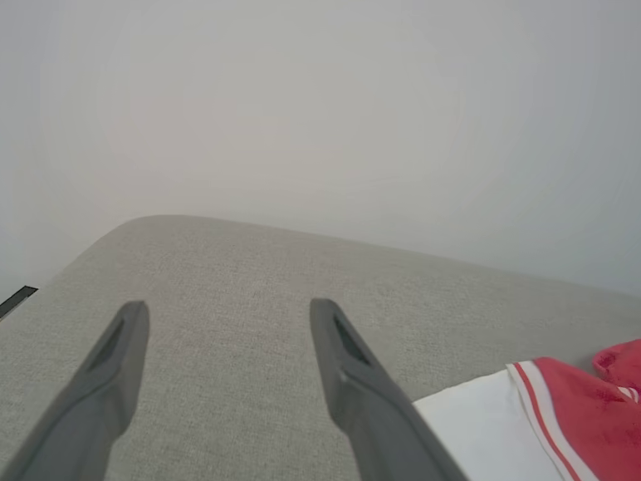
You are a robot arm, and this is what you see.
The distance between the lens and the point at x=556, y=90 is 61.6 centimeters.
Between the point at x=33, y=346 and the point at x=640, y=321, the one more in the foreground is the point at x=33, y=346.
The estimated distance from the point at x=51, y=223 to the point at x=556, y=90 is 88.6 centimeters.
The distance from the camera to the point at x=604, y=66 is 60.2 centimeters.
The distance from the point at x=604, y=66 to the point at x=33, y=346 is 73.7 centimeters.
